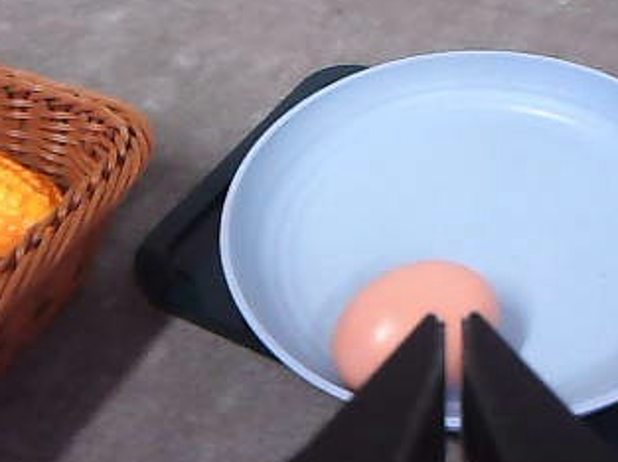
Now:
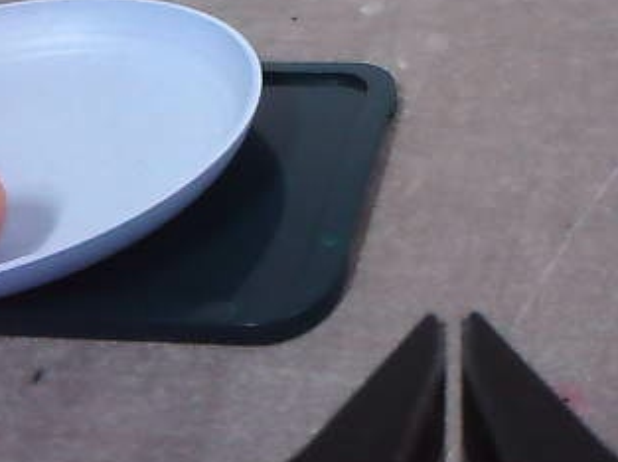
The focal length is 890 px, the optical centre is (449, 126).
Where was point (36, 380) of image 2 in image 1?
out of view
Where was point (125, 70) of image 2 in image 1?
[578, 147]
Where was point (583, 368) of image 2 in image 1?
out of view
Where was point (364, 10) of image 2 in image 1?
out of view
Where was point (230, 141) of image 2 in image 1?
out of view
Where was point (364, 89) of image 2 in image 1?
out of view
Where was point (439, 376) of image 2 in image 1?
on the gripper
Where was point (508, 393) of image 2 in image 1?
on the gripper
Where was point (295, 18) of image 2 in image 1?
out of view
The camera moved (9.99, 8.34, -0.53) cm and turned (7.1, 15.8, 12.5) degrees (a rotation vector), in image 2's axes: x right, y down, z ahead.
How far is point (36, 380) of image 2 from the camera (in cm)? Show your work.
Match in image 1: out of view, so can't triangulate
Depth by eye ≈ 27.2 cm
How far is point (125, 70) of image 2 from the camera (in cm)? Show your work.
Match in image 1: (578, 147)
Lens distortion: small
Without the rotation = (578, 147) rotated by (-7.1, -15.8, -12.5) degrees = (346, 256)
Disparity in x = 346 − 125 = 221 px
Pixels from centre = 346 − 449 = -103 px
Depth = (focal length × move right − pixels from centre × move ahead) / disparity = (890 × 9.99 − (-103) × (-0.53)) / 221 = (8891.1 − 54.59) / 221 = 8836.51 / 221 = 40.0 cm
